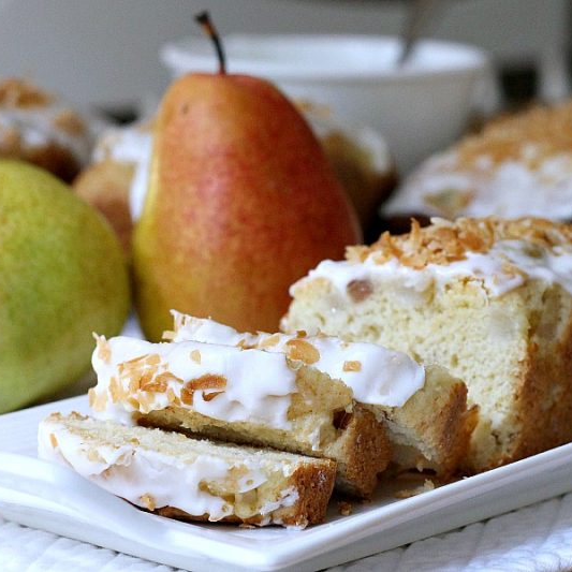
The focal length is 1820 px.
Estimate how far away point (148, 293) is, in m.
0.605
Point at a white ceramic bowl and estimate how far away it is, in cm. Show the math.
Location: (357, 81)
Edge pixels: (167, 45), (470, 103)
Size in pixels = sqrt((470 - 167)^2 + (103 - 45)^2) = 309 px
Actual size ≈ 14.3 cm
Distance = focal length * actual size / size in pixels = 1820 * 14.3 / 309 = 84.2 cm
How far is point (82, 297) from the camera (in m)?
0.578
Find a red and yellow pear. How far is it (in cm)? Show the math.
Location: (232, 205)
Edge pixels: (216, 318), (251, 76)
Size in pixels = sqrt((251 - 216)^2 + (318 - 76)^2) = 245 px
Actual size ≈ 7.9 cm
Distance = focal length * actual size / size in pixels = 1820 * 7.9 / 245 = 58.7 cm
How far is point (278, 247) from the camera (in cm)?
58.4
